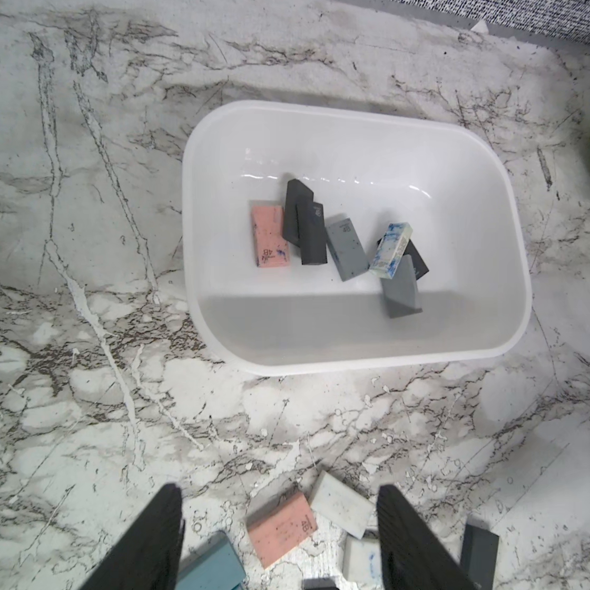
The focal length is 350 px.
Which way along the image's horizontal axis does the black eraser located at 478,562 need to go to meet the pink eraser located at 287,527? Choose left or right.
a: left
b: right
a
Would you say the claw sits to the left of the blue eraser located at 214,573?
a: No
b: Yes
a
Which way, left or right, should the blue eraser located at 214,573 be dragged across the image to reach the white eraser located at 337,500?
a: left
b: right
b
